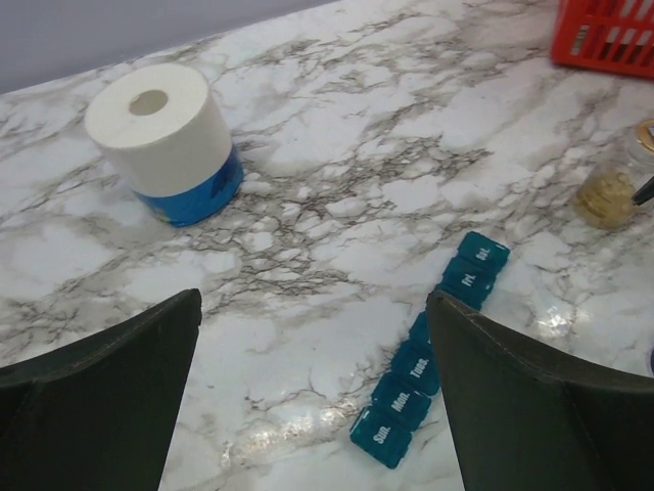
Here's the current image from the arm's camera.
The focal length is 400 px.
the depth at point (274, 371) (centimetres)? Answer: 33.2 cm from the camera.
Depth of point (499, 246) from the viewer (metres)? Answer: About 0.342 m from the camera.
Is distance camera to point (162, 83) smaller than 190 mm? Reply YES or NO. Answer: NO
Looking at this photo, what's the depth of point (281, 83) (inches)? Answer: It's about 19.5 in away.
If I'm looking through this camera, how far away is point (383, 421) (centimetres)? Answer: 28.5 cm, roughly.
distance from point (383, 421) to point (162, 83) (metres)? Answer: 0.337 m or so.
